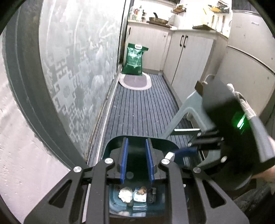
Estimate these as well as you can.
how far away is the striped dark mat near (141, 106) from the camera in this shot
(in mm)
around 868 millimetres
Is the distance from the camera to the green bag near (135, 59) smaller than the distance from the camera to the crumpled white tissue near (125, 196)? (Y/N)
N
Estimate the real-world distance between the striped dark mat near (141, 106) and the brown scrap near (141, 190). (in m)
around 0.628 metres
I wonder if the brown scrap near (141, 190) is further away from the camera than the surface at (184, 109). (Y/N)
Y
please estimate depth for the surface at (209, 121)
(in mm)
around 222 millimetres
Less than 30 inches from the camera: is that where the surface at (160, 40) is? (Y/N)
N
